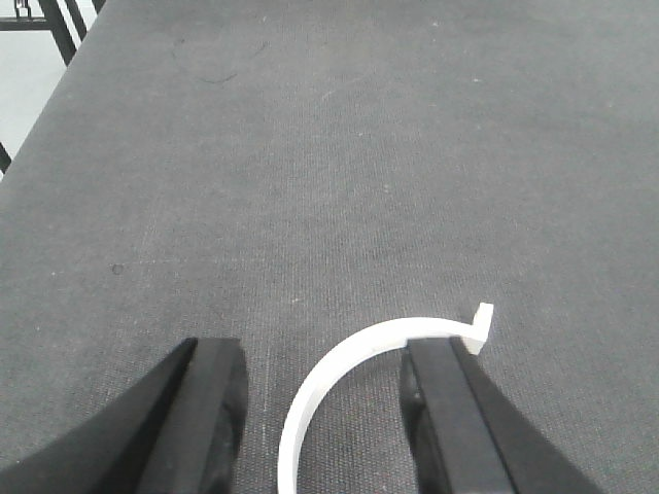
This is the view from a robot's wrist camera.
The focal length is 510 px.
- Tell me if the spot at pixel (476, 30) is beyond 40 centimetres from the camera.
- yes
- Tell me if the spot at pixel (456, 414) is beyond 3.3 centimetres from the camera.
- yes
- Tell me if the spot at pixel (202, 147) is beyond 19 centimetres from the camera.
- yes
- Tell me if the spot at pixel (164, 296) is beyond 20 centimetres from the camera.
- yes
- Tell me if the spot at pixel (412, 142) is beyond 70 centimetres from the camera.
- no
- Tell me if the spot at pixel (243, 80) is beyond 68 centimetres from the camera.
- no
